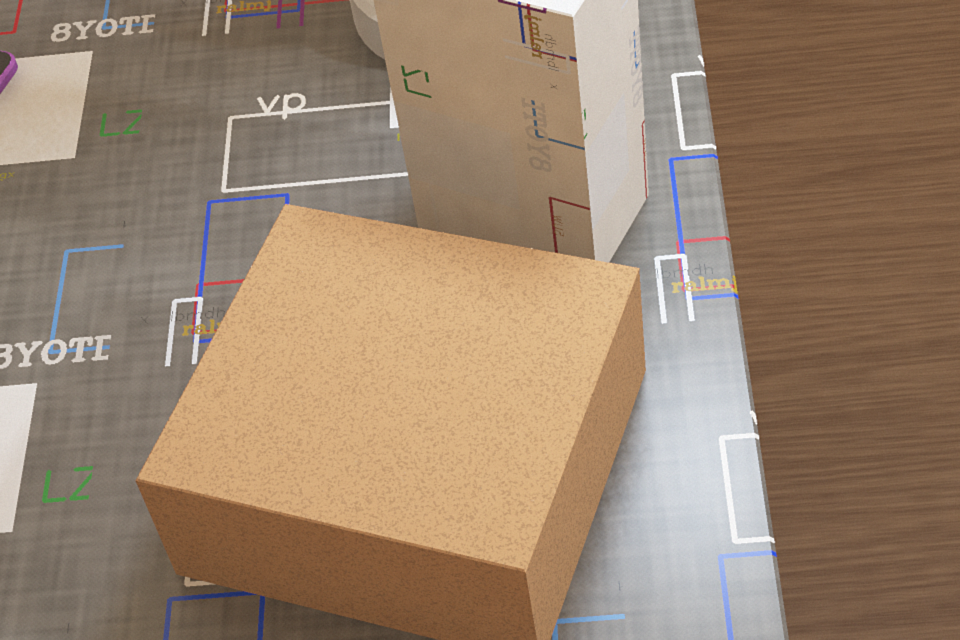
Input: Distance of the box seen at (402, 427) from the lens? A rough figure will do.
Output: 76 cm
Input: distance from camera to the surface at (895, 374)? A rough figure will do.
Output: 175 cm
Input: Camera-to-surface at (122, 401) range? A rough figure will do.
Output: 88 cm
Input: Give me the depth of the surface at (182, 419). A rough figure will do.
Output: 78 cm
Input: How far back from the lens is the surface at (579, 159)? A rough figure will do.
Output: 83 cm
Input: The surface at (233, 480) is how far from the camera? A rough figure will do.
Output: 75 cm
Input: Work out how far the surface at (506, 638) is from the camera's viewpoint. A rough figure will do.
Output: 76 cm
